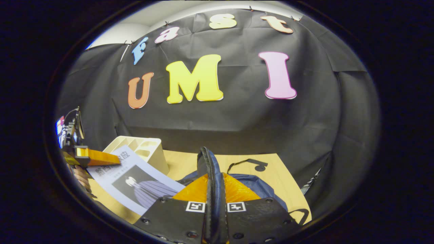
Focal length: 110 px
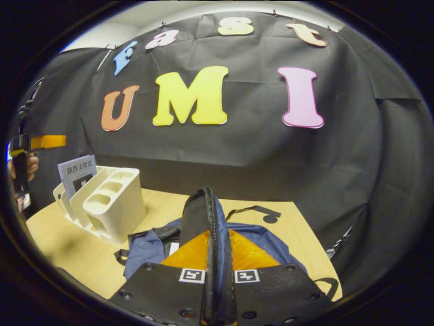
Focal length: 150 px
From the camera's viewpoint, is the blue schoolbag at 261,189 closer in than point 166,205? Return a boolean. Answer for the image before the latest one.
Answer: false
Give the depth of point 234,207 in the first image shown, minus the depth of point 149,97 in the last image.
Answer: -21.8 in
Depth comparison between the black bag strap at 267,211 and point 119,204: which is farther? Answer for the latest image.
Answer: the black bag strap at 267,211
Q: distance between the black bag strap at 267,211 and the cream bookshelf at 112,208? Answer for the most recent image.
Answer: 20.8 in
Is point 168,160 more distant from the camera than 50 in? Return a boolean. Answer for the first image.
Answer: false
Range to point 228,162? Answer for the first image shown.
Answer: 23.0 in
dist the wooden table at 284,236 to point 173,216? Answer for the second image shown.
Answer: 15.5 in
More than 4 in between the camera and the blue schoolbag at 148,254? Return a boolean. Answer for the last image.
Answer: true
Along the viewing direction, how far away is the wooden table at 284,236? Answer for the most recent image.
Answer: 15.2 in
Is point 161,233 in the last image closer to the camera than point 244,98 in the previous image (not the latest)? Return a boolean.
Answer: true
